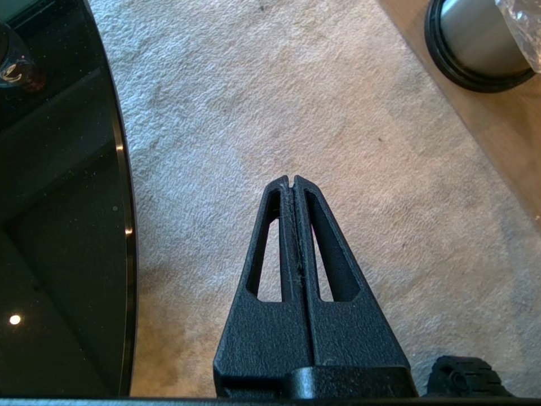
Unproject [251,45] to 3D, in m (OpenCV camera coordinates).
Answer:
(-0.036, -0.282, 0.668)

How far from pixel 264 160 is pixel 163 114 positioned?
0.645ft

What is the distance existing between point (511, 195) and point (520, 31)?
1.121 ft

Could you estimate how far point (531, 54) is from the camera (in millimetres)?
433

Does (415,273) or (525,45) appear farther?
(415,273)

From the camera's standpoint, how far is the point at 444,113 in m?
0.68

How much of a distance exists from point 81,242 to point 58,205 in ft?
0.08

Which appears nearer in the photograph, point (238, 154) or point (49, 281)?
point (49, 281)

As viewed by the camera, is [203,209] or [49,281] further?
[203,209]

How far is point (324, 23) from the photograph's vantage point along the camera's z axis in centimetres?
67.7

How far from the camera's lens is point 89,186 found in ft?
0.66

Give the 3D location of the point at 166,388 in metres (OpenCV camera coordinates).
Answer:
(-0.181, 0.322, 0.629)

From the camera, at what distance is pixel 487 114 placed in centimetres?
68.5

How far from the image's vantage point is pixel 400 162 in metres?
0.67

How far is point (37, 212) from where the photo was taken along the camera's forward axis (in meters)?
0.20

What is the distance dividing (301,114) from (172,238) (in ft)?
1.04

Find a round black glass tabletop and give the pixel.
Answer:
(11, 225)

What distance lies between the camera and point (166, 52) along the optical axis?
0.66m
